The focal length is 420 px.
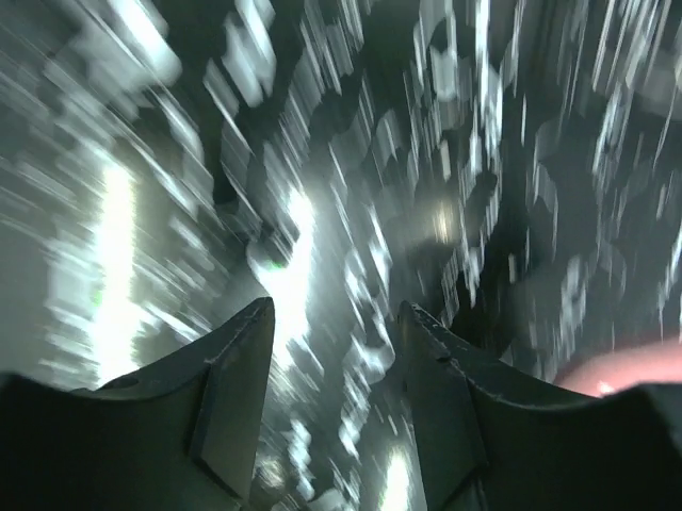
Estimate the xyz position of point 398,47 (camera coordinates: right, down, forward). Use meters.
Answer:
(0.031, -0.117, 0.228)

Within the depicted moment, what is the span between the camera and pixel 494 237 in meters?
0.273

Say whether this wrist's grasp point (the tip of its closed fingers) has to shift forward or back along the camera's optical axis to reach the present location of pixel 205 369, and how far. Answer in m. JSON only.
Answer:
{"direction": "back", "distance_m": 0.066}

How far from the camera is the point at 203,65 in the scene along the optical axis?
20.1 centimetres

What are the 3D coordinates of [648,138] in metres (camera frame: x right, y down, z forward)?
(0.219, -0.086, 0.294)

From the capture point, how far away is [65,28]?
0.596ft

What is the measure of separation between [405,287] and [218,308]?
0.369 feet

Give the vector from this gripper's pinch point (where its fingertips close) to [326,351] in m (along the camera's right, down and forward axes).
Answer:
(-0.008, 0.037, 0.105)

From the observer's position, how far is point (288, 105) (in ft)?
0.712

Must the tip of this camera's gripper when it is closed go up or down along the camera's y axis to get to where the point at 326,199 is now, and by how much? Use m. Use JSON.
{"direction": "up", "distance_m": 0.053}

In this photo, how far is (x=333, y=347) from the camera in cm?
25.5

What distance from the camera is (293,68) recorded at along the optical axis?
0.701ft

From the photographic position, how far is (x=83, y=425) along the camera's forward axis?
0.150 feet

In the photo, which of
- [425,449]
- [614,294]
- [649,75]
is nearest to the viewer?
[425,449]

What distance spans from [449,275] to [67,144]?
221 mm

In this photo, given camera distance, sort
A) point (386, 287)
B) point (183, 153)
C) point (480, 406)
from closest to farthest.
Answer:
1. point (480, 406)
2. point (183, 153)
3. point (386, 287)

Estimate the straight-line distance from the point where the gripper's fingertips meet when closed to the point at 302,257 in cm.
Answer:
9.2

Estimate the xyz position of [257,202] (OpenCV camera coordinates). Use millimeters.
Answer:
(-46, -30, 223)

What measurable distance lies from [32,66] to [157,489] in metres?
0.200

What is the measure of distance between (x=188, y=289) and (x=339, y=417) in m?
0.126

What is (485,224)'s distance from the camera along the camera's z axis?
268mm

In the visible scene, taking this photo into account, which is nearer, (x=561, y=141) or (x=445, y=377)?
(x=445, y=377)

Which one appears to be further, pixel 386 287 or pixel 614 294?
pixel 614 294

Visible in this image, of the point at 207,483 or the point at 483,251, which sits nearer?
the point at 207,483

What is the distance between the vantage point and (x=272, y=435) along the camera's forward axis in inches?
10.05

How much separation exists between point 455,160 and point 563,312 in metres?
0.147
